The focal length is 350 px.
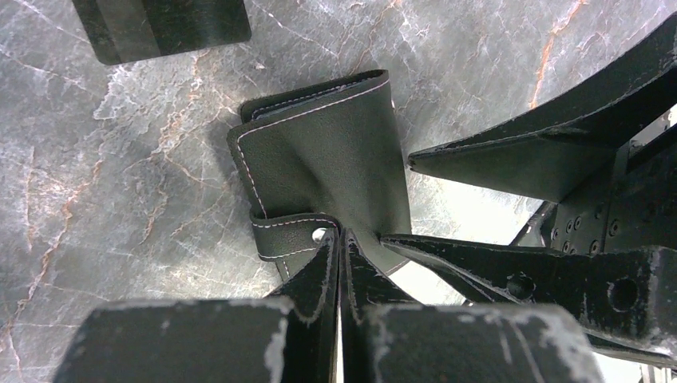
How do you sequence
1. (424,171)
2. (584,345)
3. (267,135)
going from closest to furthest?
(584,345) → (267,135) → (424,171)

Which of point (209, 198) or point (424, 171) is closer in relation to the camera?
point (209, 198)

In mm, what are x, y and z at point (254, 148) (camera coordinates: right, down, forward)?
(-34, -17, 132)

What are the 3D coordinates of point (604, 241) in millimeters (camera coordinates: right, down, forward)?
(93, 17, 122)

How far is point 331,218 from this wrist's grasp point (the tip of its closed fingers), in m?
0.008

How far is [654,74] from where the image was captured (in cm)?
9.6

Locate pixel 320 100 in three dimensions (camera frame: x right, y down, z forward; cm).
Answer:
(-1.0, -3.8, 14.1)

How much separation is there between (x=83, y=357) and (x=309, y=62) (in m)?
0.140

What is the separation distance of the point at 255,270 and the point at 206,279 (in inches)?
0.89

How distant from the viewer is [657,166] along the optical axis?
0.104m

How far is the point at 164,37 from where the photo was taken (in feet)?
0.398

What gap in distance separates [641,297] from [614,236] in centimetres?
5.0

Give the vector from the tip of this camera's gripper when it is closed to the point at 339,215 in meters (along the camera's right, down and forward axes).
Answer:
(0.000, -0.008, 0.012)

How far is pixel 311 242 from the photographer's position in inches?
5.96

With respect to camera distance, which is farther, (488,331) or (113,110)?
(113,110)

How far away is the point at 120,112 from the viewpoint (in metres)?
0.121

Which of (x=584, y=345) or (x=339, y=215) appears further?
(x=339, y=215)

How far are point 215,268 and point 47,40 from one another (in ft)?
0.332

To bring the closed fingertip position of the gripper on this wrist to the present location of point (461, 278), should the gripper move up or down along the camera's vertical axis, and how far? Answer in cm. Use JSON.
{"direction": "down", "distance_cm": 2.1}

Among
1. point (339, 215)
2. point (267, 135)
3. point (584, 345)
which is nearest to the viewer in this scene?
point (584, 345)

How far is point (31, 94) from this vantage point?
0.355 feet

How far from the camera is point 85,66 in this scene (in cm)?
11.3

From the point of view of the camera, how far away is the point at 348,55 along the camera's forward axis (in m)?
0.160

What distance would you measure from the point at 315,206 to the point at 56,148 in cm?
9.5

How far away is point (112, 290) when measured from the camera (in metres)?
0.136

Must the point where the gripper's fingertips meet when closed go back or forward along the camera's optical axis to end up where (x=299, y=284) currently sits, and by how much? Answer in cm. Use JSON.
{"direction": "back", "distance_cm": 6.3}

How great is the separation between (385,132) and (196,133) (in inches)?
3.26
